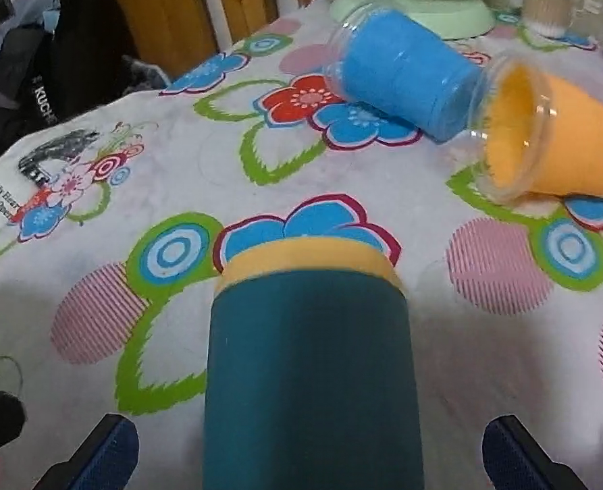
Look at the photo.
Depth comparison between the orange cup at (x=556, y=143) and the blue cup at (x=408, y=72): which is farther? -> The blue cup is further.
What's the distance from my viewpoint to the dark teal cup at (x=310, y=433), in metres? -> Roughly 0.093 m from the viewpoint.
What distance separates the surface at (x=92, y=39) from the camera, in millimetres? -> It's 693 mm away.
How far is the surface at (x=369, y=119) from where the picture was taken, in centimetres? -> 26.4 cm or so.
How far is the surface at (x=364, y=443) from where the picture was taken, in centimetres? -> The camera is 9.3 cm from the surface at (x=364, y=443).
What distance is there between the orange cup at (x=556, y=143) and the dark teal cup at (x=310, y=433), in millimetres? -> Approximately 158 mm.
